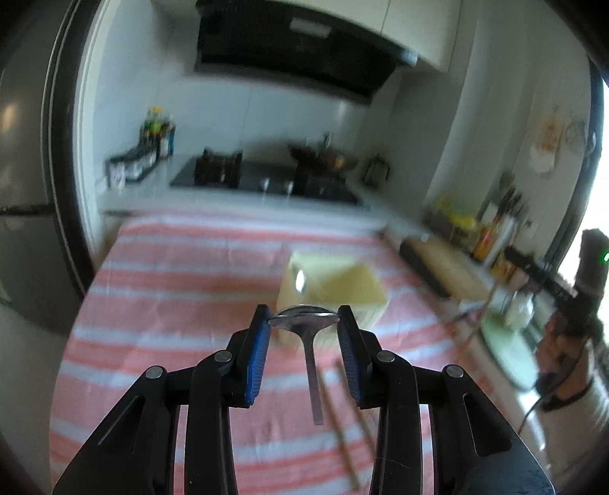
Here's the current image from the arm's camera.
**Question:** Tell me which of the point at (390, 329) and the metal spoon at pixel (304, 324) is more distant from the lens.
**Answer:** the point at (390, 329)

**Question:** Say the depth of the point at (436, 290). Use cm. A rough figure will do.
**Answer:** approximately 59 cm

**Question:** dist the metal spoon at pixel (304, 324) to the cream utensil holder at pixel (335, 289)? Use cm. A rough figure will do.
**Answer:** approximately 33 cm

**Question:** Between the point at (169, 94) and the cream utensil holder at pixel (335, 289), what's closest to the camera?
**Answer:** the cream utensil holder at pixel (335, 289)

